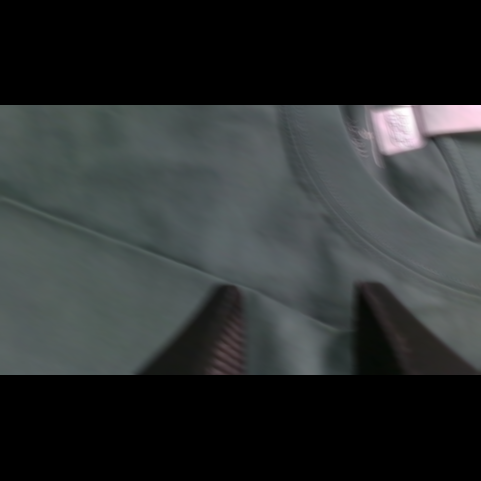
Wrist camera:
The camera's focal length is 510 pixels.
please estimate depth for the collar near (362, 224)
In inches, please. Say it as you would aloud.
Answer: Nine inches.
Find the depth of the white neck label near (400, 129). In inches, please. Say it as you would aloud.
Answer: Nine inches.
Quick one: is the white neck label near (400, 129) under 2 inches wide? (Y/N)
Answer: Y.
